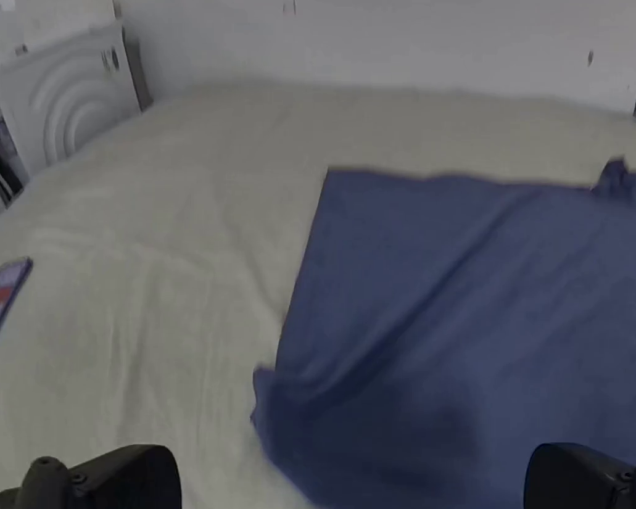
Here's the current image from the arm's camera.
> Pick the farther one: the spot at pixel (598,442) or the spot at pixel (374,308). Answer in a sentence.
In terms of distance to the camera, between the spot at pixel (598,442) and the spot at pixel (374,308) the larger belongs to the spot at pixel (374,308).
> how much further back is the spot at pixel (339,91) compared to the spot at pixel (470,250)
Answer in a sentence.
The depth of the spot at pixel (339,91) exceeds that of the spot at pixel (470,250) by 22.0 inches.
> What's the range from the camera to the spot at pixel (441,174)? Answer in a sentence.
From where the picture was taken, the spot at pixel (441,174) is about 18.9 inches away.
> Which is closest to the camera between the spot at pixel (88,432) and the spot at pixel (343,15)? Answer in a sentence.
The nearer to the camera, of the spot at pixel (88,432) and the spot at pixel (343,15), is the spot at pixel (88,432).
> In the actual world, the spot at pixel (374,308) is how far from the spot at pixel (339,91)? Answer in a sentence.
A straight line from the spot at pixel (374,308) to the spot at pixel (339,91) would be 30.8 inches long.
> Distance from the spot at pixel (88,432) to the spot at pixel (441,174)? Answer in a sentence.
The spot at pixel (441,174) and the spot at pixel (88,432) are 20.6 inches apart.
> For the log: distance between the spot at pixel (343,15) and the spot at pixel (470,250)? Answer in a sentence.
distance from the spot at pixel (343,15) to the spot at pixel (470,250) is roughly 37.9 inches
